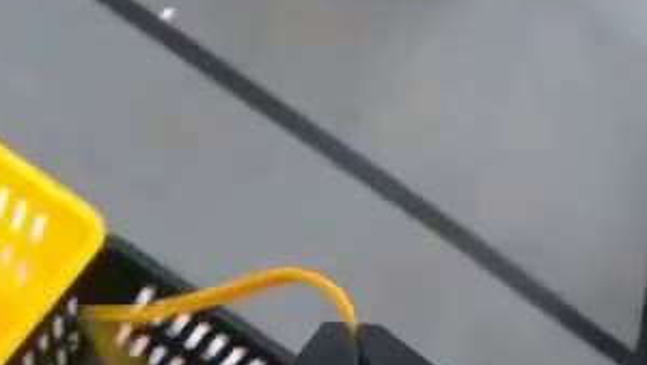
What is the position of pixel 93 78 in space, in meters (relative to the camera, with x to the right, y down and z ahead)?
(-0.489, -0.219, 1.490)

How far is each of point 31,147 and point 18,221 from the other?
4.020ft

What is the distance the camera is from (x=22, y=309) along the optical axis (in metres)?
0.238

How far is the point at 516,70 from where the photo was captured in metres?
2.106

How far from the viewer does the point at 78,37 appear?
1532 mm

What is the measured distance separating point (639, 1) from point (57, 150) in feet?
7.148

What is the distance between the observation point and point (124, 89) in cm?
150.8

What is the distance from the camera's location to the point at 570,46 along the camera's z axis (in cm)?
228.2

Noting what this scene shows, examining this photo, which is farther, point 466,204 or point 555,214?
point 555,214

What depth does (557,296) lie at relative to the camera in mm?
1705

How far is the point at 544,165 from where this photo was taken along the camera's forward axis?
194.0cm

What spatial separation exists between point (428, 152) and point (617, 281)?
1.965ft

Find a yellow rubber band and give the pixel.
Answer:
[227, 290]

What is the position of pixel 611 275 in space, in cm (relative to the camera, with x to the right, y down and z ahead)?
(74.1, 24.1, 182.1)

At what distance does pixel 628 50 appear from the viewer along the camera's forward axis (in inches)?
95.42

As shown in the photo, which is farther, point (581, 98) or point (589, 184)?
point (581, 98)

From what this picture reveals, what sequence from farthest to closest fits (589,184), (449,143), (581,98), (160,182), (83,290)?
(581,98), (589,184), (449,143), (160,182), (83,290)

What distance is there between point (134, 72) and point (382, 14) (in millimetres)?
763
